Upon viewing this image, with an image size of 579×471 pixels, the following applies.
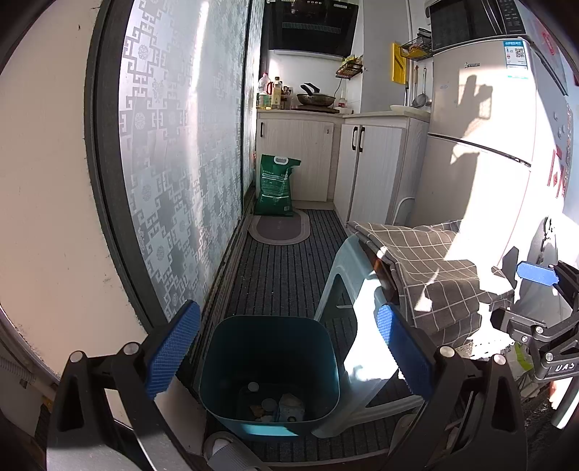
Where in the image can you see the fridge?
(481, 145)

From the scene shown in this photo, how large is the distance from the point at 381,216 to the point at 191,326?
2.723 feet

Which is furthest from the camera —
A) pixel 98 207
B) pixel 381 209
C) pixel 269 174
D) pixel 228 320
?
pixel 269 174

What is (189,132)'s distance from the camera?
431 mm

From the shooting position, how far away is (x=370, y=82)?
1.20 meters

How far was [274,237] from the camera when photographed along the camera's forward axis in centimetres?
127.8

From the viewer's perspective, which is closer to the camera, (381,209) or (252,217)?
(381,209)

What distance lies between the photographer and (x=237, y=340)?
0.44m

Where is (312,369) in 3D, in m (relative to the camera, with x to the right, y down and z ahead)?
(0.061, 0.308, 0.464)

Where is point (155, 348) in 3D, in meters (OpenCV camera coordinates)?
(-0.050, 0.041, 0.066)

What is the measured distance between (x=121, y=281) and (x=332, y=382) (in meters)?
0.35

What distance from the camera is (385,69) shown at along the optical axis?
113.0 cm

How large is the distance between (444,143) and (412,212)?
0.28 metres

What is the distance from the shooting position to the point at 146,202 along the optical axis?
0.31 metres

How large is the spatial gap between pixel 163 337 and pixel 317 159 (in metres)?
1.56

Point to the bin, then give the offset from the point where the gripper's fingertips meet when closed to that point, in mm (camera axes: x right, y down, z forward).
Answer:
[270,370], offset (-44, 308, 383)

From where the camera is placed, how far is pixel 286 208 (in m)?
1.52

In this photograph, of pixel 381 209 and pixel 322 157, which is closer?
pixel 381 209

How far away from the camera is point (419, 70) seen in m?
1.01

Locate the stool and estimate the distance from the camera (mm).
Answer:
[347, 275], 394 mm
